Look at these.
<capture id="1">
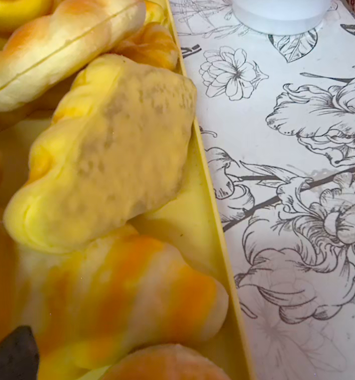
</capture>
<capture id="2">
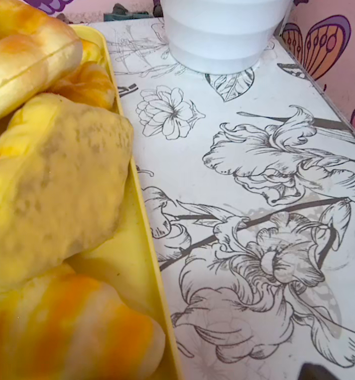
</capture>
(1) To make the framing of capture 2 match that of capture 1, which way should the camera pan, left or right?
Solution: Left.
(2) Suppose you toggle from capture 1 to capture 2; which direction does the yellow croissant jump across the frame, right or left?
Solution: Left.
